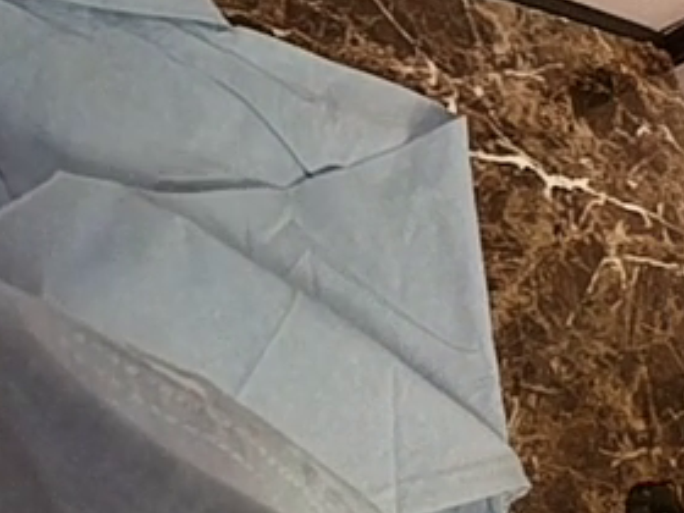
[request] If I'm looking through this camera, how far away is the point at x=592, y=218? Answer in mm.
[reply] Approx. 590 millimeters
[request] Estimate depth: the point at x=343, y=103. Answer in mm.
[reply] Approx. 454 millimeters
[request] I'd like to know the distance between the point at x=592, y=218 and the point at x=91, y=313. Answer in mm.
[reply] Approx. 389 millimeters
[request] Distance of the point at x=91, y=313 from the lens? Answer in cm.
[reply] Approx. 32.7 centimeters
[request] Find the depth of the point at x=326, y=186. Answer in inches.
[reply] Approx. 16.9 inches
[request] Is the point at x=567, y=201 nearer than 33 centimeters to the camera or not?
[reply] No
